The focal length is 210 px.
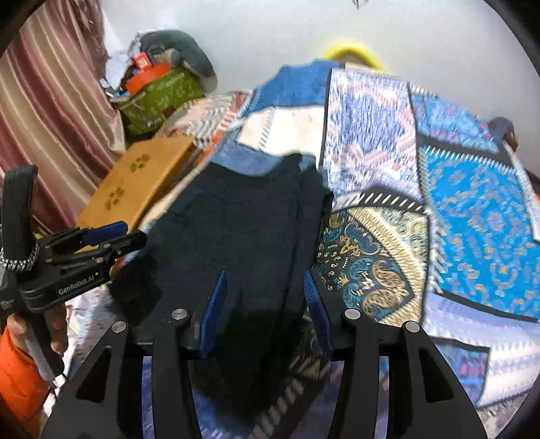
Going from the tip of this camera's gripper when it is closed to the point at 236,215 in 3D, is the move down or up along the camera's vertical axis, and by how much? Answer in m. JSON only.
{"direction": "up", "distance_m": 0.046}

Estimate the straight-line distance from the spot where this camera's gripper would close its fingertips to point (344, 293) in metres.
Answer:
0.066

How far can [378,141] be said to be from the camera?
0.888ft

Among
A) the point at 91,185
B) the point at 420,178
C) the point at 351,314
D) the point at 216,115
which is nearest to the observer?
the point at 351,314

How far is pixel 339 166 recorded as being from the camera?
27.8cm

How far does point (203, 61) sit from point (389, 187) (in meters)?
1.396

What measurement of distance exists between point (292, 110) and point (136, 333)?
390mm

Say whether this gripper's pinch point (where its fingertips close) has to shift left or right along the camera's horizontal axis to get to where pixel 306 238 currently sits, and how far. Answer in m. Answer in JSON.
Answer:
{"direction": "right", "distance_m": 0.034}

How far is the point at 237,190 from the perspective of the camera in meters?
0.233

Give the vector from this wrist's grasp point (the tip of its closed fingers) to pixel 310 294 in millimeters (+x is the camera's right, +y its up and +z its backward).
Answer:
(22, 1, 29)

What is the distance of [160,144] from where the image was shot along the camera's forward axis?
21.94 inches

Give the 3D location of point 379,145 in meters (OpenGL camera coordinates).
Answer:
(0.177, 0.122, -0.269)

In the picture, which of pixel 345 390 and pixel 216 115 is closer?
pixel 345 390

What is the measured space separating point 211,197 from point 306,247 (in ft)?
0.423

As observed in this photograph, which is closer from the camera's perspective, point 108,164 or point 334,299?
point 334,299

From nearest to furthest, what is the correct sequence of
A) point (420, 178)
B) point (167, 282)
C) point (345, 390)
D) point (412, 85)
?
point (345, 390)
point (167, 282)
point (420, 178)
point (412, 85)

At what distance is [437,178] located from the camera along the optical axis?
0.706 feet

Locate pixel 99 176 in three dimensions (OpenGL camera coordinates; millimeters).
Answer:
(-1139, 334, -1074)

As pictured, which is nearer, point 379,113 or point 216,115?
point 379,113

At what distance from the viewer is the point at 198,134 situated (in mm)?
615

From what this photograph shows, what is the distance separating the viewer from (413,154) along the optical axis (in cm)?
25.0

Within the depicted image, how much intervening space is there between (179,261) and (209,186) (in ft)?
0.326

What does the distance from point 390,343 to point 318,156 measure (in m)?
0.287

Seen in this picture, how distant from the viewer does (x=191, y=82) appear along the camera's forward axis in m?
1.122

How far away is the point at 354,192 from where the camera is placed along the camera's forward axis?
0.718 feet

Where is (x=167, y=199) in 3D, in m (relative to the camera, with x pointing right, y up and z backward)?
(-0.196, 0.050, -0.384)

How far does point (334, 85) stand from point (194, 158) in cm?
44.0
